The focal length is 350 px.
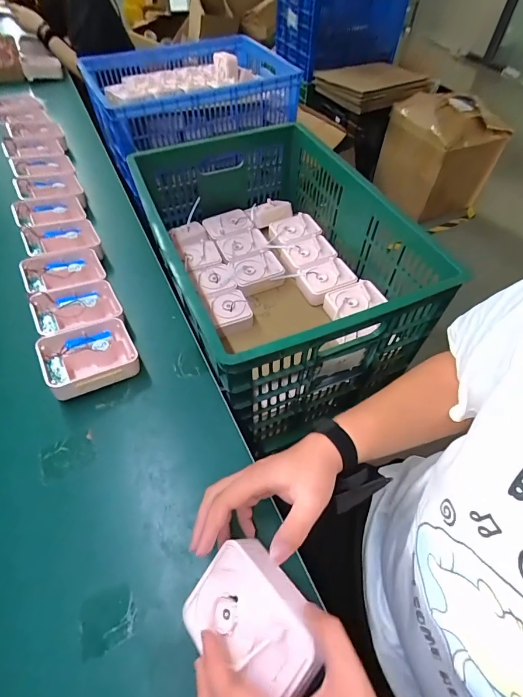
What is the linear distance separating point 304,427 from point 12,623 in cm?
60.1

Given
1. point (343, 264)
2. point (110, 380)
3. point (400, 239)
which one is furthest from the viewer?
point (343, 264)

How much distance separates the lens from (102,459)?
48.3 cm

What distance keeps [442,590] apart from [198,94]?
4.216ft

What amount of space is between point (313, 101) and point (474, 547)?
2.31 m

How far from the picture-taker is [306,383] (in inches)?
25.84

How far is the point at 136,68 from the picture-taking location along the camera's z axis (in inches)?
50.21

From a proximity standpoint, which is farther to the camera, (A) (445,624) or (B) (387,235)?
(B) (387,235)

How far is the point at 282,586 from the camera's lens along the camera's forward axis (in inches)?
12.96

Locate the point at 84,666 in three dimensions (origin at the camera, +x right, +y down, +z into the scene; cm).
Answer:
(-18.1, 32.6, 36.0)

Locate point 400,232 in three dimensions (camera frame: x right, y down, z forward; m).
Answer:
(0.285, -0.239, 0.723)

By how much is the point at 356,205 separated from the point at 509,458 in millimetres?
653

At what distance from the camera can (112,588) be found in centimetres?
39.9

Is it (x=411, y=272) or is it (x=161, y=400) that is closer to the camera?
(x=161, y=400)

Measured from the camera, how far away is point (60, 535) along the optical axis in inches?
17.00

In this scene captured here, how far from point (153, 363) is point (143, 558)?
10.83 inches

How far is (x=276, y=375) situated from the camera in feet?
1.94

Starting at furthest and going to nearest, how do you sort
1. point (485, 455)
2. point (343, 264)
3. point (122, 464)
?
point (343, 264), point (122, 464), point (485, 455)

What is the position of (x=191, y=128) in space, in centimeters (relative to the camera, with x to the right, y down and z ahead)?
(-22.2, -69.5, 111.2)

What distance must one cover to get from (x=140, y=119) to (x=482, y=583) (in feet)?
4.14

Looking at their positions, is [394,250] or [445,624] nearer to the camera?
[445,624]

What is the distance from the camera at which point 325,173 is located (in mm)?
866

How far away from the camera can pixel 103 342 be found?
54.8 centimetres
